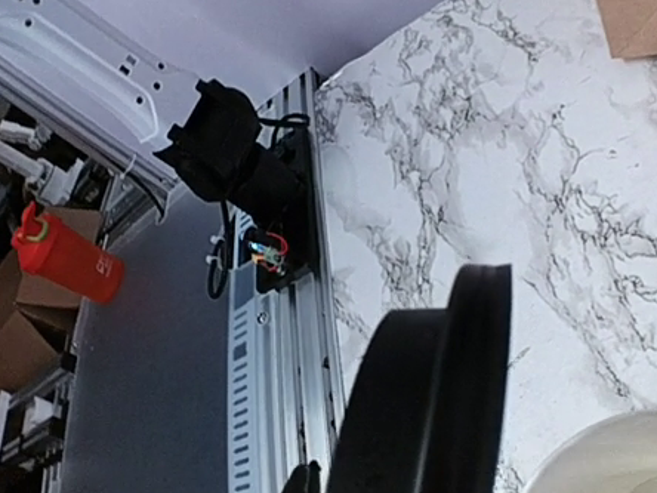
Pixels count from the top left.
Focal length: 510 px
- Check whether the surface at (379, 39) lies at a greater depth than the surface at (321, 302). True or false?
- True.
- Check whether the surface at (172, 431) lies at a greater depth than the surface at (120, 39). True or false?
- True.
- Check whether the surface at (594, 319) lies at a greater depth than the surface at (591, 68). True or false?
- False.
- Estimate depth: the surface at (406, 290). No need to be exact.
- 36 cm.
